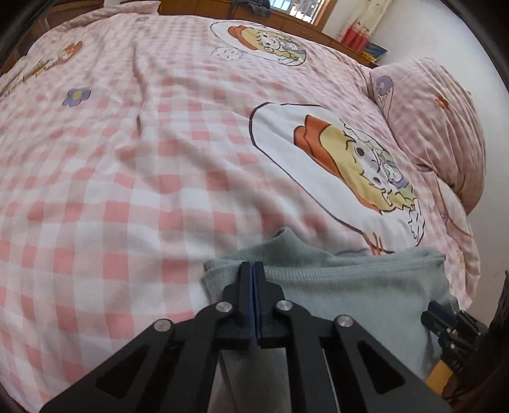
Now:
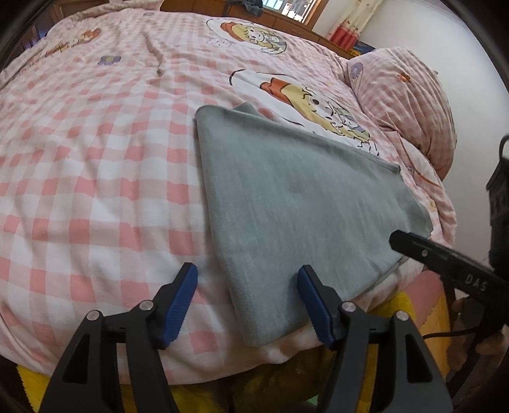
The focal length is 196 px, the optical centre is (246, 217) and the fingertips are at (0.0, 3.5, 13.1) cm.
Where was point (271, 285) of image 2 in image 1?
out of view
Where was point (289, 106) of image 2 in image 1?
[337, 179]
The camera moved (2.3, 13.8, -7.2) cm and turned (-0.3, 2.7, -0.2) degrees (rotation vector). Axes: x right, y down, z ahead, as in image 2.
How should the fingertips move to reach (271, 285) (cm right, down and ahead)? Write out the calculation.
Match in image 1: out of view, so can't triangulate
Depth by eye ≈ 11.2 cm
Right of the camera ≈ 1.5 cm
Down from the camera ≈ 4.1 cm
From the fingertips = (right, down, depth) - fingertips = (1.5, 4.1, 11.2) - (0.0, 3.5, 13.1) = (1.5, 0.6, -1.9) cm
Between the fingers? yes
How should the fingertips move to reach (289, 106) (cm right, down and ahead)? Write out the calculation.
Match in image 1: (337, 179)
Lens distortion: too large to triangulate
Depth by eye ≈ 26.7 cm
Right of the camera ≈ 6.9 cm
Down from the camera ≈ -17.5 cm
From the fingertips = (right, down, depth) - fingertips = (6.9, -17.5, 26.7) - (0.0, 3.5, 13.1) = (6.9, -21.0, 13.6) cm
Between the fingers? no
